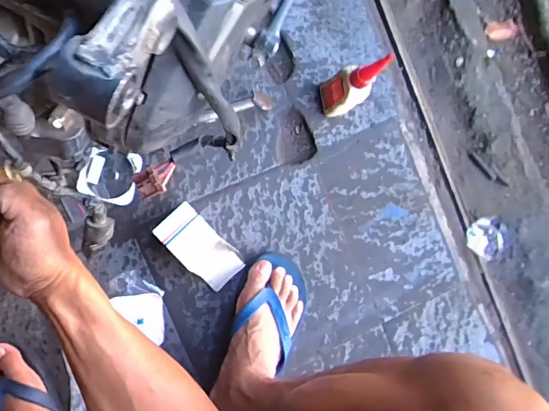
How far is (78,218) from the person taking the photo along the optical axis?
60.9 cm

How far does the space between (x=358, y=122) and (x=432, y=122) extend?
15.2cm

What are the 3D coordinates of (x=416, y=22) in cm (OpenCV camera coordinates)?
(24.8, -32.3, 77.6)

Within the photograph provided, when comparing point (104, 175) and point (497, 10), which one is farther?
point (497, 10)

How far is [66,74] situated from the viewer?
0.190 metres

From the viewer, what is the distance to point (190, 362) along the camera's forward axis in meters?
0.644

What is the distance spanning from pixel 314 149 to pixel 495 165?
0.338 m

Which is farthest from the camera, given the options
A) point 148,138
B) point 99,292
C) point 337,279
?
point 337,279

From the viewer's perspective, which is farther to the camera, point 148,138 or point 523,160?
point 523,160

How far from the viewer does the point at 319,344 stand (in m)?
0.682

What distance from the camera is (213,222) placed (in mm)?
653

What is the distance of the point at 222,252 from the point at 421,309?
339mm

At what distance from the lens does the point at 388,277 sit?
27.75 inches

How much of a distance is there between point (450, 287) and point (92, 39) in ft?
2.224

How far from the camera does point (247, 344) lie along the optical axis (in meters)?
0.586

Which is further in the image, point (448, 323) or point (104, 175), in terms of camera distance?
point (448, 323)

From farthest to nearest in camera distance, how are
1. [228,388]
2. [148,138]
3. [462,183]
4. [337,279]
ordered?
[462,183]
[337,279]
[228,388]
[148,138]

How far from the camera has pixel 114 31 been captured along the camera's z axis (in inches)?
8.02

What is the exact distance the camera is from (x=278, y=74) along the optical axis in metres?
0.677

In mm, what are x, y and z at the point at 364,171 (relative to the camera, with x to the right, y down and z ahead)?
(142, -54, 699)

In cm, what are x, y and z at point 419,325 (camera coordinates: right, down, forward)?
(23.4, 19.5, 71.4)

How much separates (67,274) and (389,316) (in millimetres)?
511

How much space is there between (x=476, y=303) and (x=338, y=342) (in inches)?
9.60
